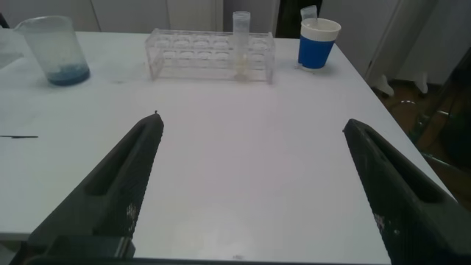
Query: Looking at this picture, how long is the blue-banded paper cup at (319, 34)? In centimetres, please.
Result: about 10.4 cm
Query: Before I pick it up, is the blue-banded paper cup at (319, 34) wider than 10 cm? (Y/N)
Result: N
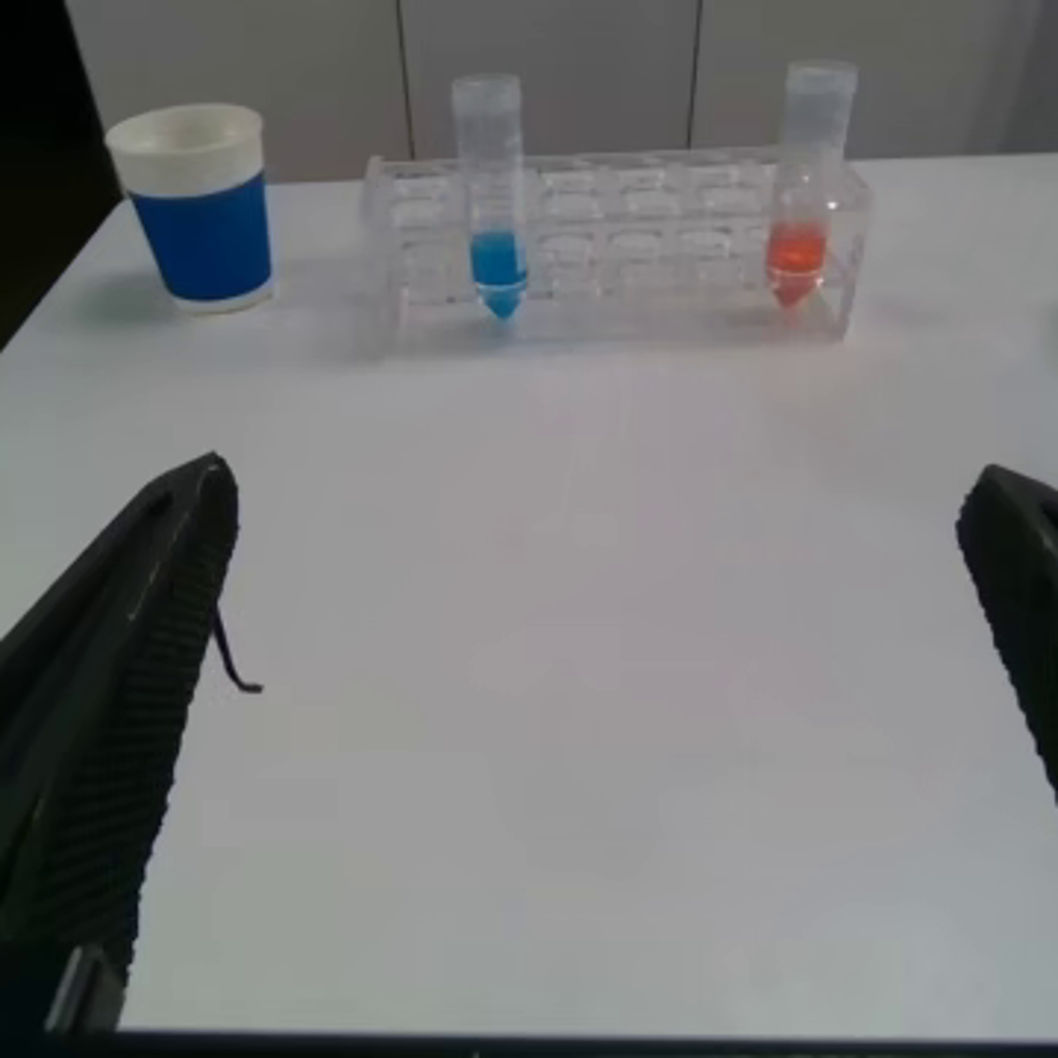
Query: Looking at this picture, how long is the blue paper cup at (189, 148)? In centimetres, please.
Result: about 10.9 cm
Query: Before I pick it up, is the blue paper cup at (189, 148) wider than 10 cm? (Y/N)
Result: N
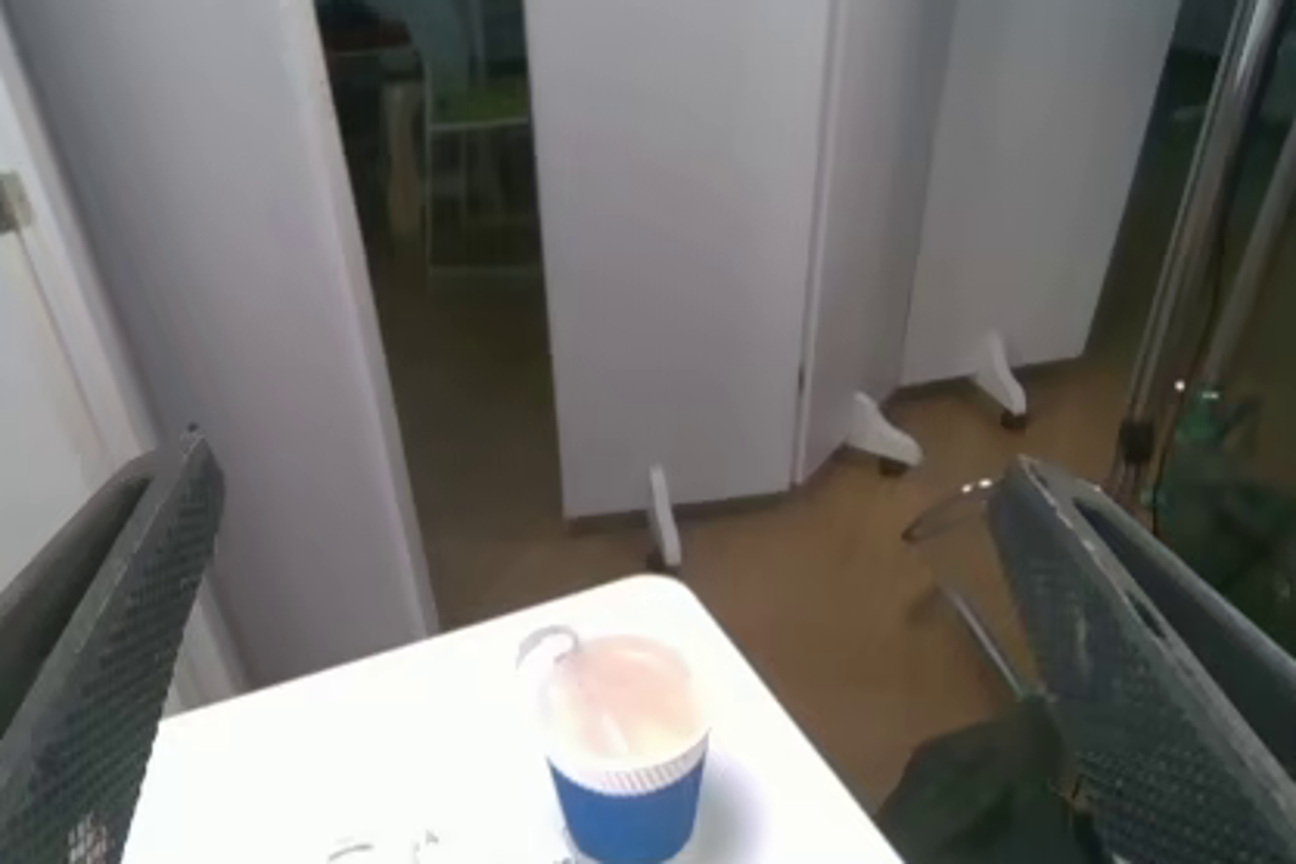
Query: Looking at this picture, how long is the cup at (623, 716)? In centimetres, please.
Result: about 10.0 cm
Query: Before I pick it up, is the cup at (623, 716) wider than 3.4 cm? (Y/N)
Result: Y
